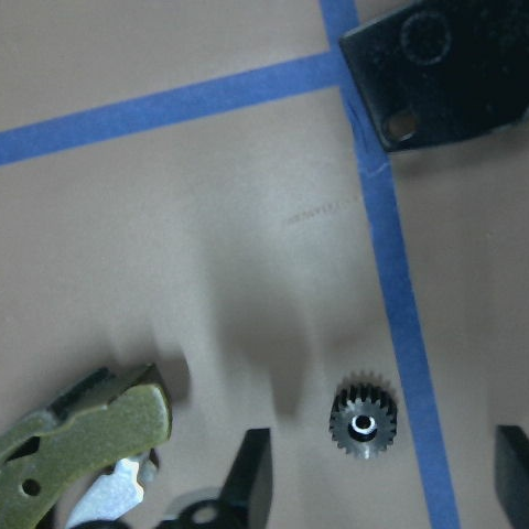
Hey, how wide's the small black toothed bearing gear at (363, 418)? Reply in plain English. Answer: About 2.1 cm.
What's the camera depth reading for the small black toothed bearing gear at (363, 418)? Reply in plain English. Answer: I'd estimate 16.5 cm.
